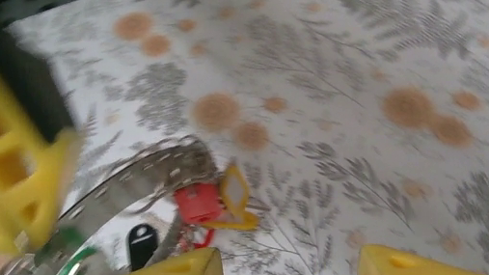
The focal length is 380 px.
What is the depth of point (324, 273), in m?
0.27
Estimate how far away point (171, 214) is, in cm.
28.9
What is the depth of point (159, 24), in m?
0.40
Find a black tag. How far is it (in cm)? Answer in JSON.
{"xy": [143, 240], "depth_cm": 27.6}
